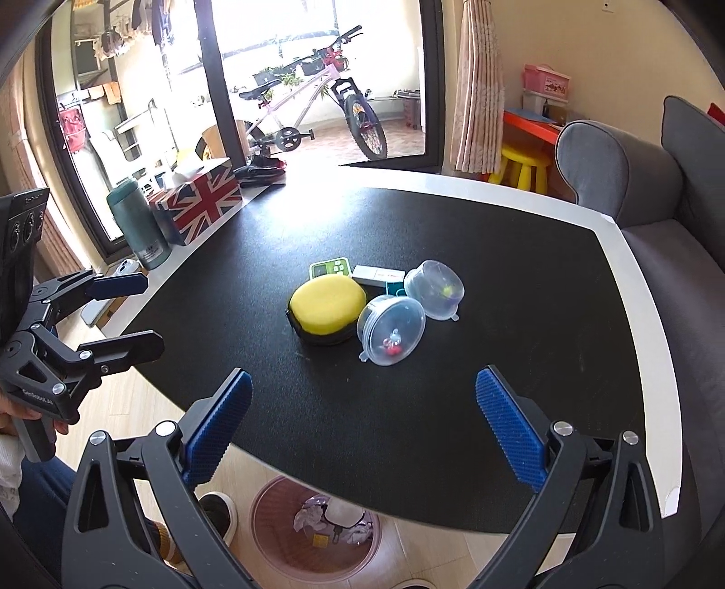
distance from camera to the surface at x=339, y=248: 36.0 cm
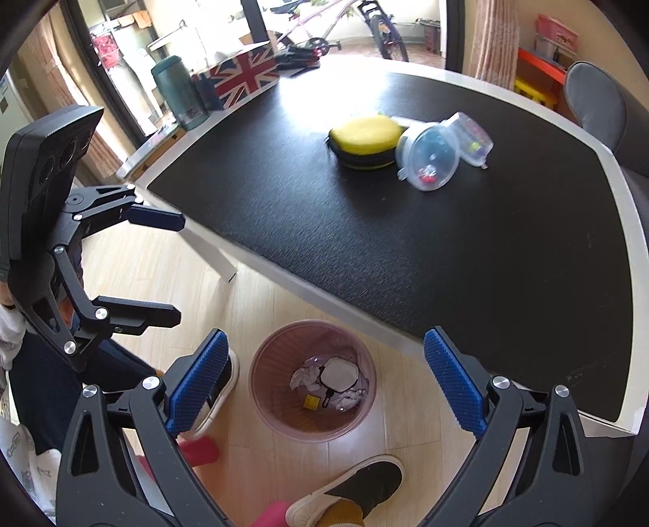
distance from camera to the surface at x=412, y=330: 14.8 cm
